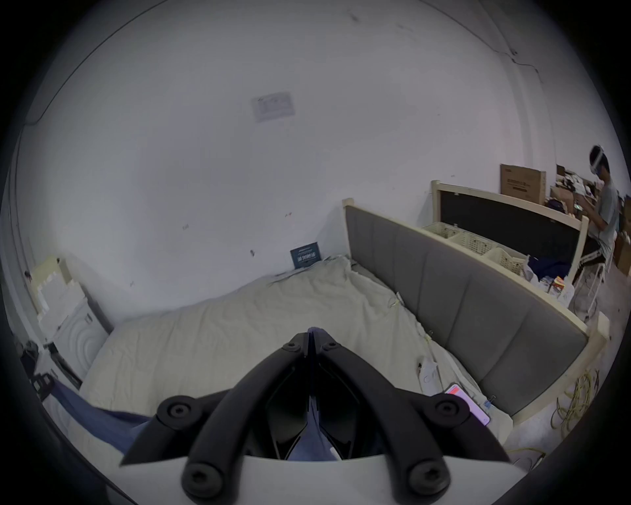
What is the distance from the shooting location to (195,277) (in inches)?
40.38

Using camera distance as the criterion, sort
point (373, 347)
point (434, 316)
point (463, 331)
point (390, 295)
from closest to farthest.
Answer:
point (463, 331) < point (434, 316) < point (373, 347) < point (390, 295)

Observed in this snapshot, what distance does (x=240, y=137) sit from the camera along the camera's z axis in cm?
83.4

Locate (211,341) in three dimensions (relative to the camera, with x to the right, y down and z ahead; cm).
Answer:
(-46.3, 39.2, 69.1)

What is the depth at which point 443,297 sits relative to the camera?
0.414m

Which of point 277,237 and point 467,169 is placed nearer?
point 277,237

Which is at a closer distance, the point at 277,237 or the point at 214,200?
the point at 214,200

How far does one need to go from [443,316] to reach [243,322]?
0.788 metres

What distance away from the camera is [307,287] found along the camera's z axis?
0.925 meters

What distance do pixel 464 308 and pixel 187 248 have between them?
1.295 meters

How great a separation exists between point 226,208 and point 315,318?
0.750 metres

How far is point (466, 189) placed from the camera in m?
0.964

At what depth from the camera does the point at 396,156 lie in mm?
1097

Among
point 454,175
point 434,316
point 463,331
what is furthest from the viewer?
point 454,175

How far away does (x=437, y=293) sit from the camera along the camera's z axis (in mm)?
440

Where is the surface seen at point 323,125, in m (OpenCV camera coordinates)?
(0.043, -0.739, 0.918)

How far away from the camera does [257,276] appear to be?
1139mm

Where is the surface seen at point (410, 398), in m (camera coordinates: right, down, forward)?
(0.036, 0.056, 0.051)

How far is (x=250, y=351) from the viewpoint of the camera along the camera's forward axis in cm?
61.5

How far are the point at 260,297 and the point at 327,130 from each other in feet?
3.325

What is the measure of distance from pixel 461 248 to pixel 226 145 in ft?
3.656

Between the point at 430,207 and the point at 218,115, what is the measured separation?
64.11 inches

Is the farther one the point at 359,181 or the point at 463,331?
the point at 359,181
